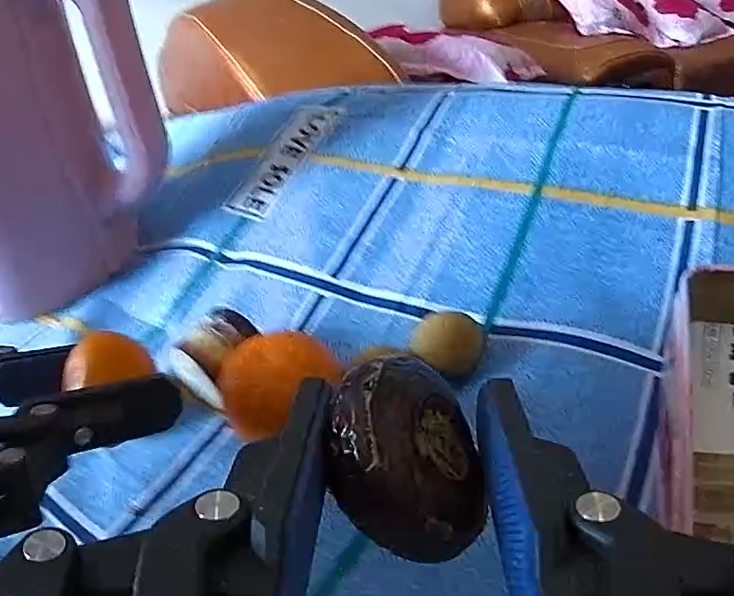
Which is the far one, the point at (x=475, y=507) or the point at (x=720, y=132)? point at (x=720, y=132)
